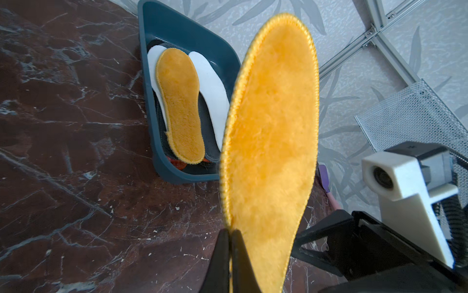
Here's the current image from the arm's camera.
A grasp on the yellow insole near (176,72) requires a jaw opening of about 5.9 centimeters.
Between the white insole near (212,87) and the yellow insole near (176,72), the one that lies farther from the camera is the white insole.
